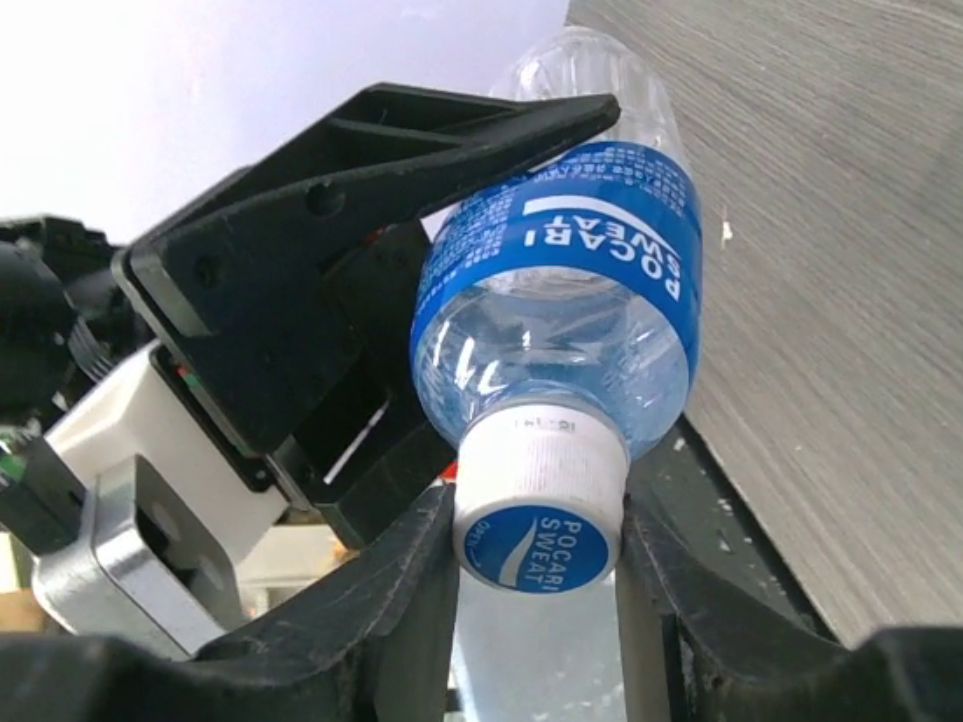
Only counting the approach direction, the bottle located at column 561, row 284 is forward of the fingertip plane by 35 mm.
